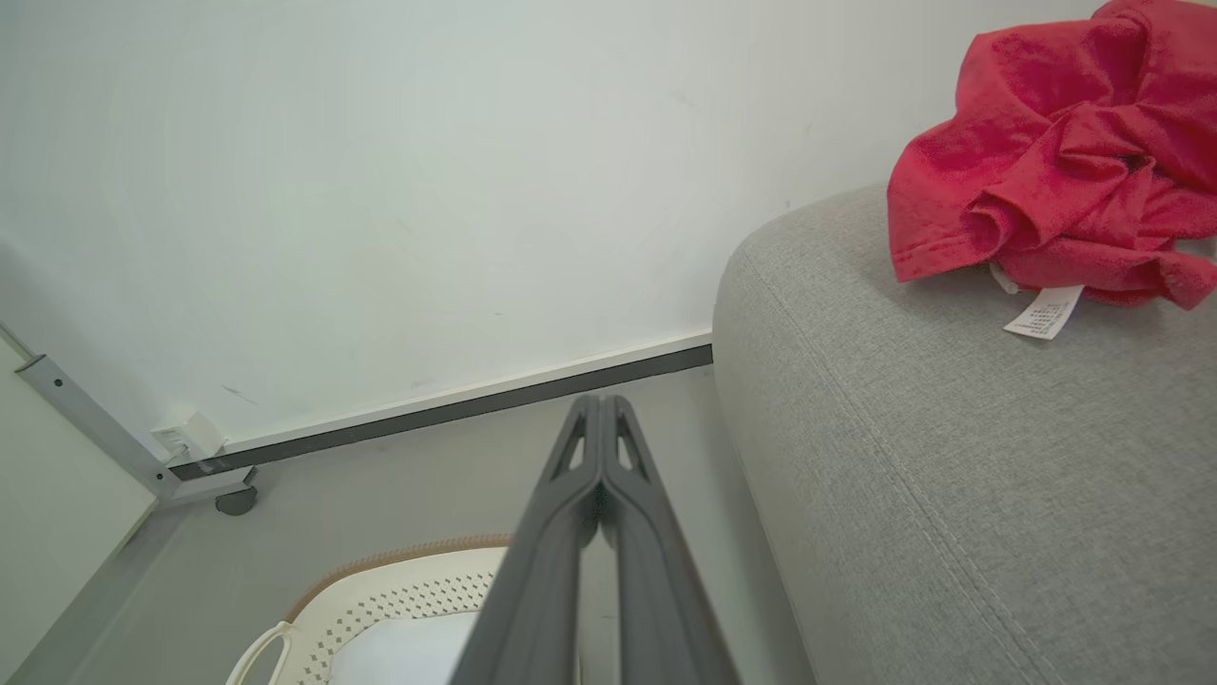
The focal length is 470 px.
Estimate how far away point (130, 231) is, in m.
0.678
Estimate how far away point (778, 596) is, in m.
0.500
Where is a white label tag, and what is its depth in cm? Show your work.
Position in the image: (1042, 313)
Opposite edges: (1025, 336), (1074, 286)
Apparent span = √((1074 - 1025)² + (336 - 286)²) = 70 px
Real span ≈ 3.3 cm
Distance from the camera = focal length · real span / apparent span = 470 · 3.3 / 70 = 22.2 cm
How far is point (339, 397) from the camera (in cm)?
87.4
